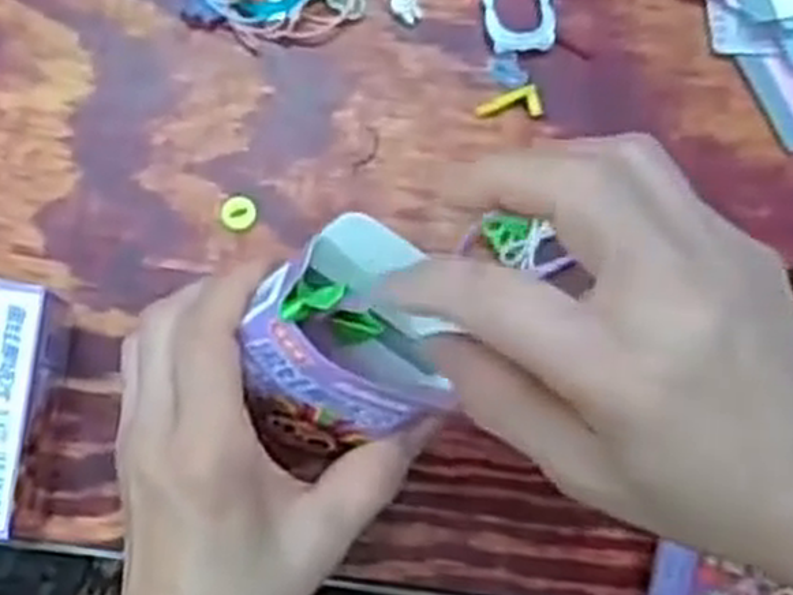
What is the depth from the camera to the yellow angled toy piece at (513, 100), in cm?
49.5
